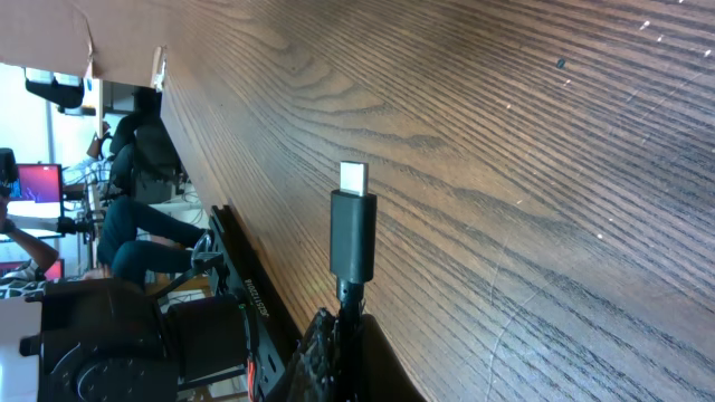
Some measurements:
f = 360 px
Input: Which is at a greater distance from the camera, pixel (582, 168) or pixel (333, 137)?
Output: pixel (333, 137)
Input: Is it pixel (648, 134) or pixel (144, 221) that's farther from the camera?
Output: pixel (144, 221)
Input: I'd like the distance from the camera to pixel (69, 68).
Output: roughly 0.600 meters
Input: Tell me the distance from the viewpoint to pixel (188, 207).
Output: roughly 2.914 meters
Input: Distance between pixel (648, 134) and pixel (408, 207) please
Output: roughly 0.112 meters
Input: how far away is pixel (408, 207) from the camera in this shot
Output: roughly 0.205 meters
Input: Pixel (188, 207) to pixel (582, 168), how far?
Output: roughly 3.123 meters
